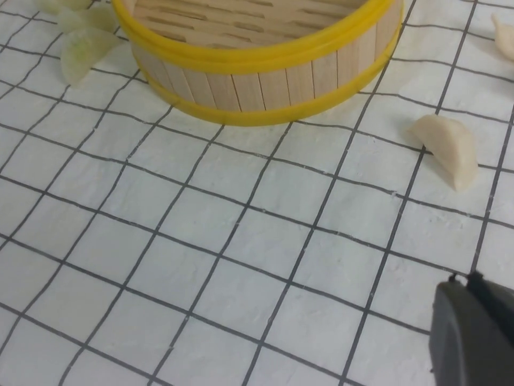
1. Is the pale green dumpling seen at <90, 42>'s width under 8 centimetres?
Yes.
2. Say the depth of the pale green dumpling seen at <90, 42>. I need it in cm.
42.5
